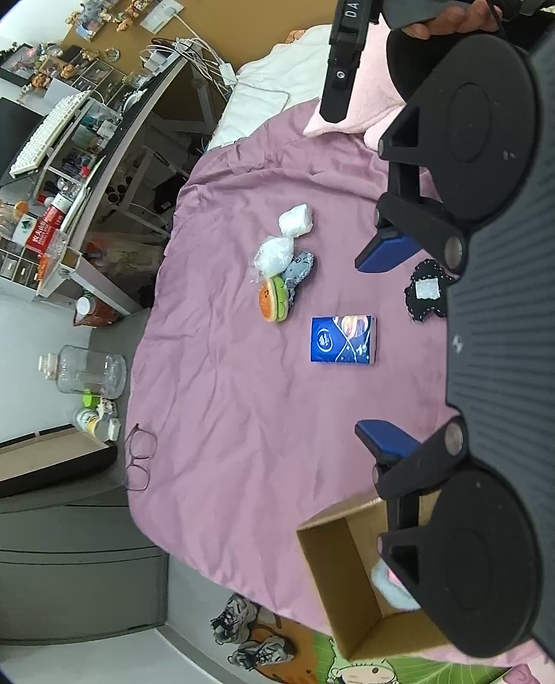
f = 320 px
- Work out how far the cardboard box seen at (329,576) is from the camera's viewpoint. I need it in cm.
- 23.3 centimeters
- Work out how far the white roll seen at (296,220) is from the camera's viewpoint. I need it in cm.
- 40.9 centimeters
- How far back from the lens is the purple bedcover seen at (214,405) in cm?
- 46.8 centimeters
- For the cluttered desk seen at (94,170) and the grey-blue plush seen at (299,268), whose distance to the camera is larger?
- the cluttered desk
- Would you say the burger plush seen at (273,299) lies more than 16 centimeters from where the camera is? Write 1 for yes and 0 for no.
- 1
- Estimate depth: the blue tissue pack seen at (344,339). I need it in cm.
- 34.4 centimeters
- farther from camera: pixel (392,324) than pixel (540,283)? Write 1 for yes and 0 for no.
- 1
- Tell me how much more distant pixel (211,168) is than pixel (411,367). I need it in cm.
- 31.3 centimeters
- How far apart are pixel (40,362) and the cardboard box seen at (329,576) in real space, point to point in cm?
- 74.0 centimeters
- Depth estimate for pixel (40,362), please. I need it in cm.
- 59.4 centimeters
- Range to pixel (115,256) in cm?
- 87.8 centimeters
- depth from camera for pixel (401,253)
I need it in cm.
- 11.2 centimeters
